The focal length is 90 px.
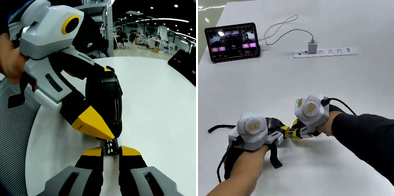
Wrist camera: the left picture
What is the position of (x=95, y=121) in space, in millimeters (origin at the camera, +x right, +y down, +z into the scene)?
(-4, 24, 89)

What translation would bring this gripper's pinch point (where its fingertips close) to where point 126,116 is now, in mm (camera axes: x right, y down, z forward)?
(31, -34, 38)

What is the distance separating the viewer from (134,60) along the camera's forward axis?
0.343 metres

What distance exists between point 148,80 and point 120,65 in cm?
14.0

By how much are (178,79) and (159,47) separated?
4.183 meters

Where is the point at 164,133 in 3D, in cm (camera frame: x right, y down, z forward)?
(11.8, 6.3, 11.4)

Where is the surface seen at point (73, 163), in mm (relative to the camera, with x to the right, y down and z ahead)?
(-46, 106, 111)

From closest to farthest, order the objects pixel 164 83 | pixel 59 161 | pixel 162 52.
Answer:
1. pixel 59 161
2. pixel 164 83
3. pixel 162 52

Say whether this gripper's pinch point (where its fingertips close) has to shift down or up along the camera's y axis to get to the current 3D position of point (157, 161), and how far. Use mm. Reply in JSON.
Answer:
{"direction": "down", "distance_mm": 30}

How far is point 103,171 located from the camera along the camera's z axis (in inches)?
3.79

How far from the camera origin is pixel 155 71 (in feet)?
0.844

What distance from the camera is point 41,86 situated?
0.244 feet

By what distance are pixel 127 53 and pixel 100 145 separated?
3.073 m

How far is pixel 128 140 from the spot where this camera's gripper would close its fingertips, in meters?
0.026

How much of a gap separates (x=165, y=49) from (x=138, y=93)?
453.5cm

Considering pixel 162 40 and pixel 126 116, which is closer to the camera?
pixel 126 116

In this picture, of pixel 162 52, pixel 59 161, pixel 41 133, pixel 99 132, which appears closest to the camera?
pixel 99 132

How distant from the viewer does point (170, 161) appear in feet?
0.244

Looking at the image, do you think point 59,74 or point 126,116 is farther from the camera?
point 126,116

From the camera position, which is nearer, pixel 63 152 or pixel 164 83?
pixel 63 152

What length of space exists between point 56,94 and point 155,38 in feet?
16.541

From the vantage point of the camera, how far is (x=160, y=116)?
0.139 metres

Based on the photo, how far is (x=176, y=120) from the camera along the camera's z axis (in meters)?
0.121

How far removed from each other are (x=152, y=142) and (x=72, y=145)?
0.142 metres

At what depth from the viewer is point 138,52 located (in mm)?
2629

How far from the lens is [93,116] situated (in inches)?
3.50

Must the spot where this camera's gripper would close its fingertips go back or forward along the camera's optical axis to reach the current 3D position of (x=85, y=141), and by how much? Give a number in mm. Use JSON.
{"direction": "forward", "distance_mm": 20}
